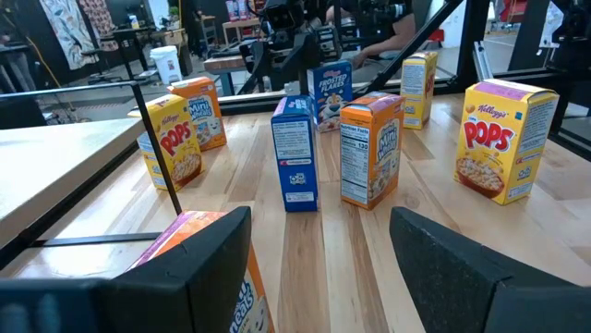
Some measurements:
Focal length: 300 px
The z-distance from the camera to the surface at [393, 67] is 69 centimeters.
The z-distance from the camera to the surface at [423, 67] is 49 centimeters.
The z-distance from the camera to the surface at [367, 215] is 35 centimeters.
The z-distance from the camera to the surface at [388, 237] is 32 centimeters.
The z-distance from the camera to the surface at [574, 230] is 30 centimeters.
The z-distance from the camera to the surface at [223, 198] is 42 centimeters.
